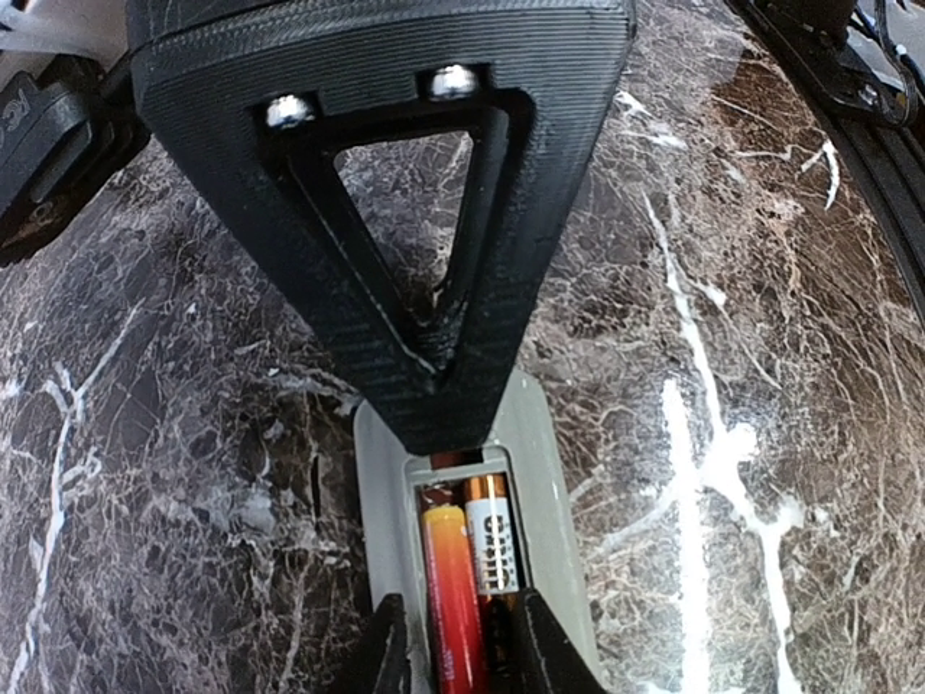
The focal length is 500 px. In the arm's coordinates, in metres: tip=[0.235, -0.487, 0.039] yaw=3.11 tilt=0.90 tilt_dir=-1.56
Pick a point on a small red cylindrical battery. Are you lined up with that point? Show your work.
Small red cylindrical battery: at (451, 574)
Spot straight below the gripper: (462, 612)
Offset right in the image ~ -0.001 m
Offset up in the image ~ 0.009 m
Image right, in the arm's axes = (cos(yaw), sin(yaw)) = (cos(3.11), sin(3.11)) = (-1.000, 0.032)
Image up, in the arm's axes = (-sin(yaw), cos(yaw)) = (-0.032, -1.000)
Move = offset right * image right + offset up * image up = -0.001 * (-1.000, 0.032) + 0.009 * (-0.032, -1.000) = (0.001, -0.009) m
Target = tip + move = (0.235, -0.487) + (0.001, -0.009) = (0.236, -0.496) m
Distance to move = sqrt(0.001**2 + (-0.009)**2) = 0.009 m
Lined up (within 0.02 m)? 0.009 < 0.02, so yes
